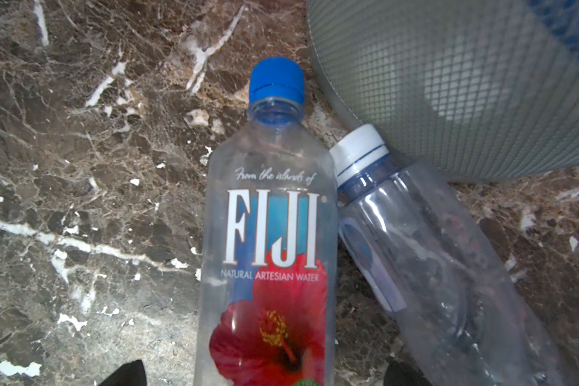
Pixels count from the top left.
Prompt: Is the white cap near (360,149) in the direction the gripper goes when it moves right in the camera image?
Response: yes

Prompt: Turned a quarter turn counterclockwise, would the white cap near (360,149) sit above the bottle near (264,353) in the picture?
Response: yes

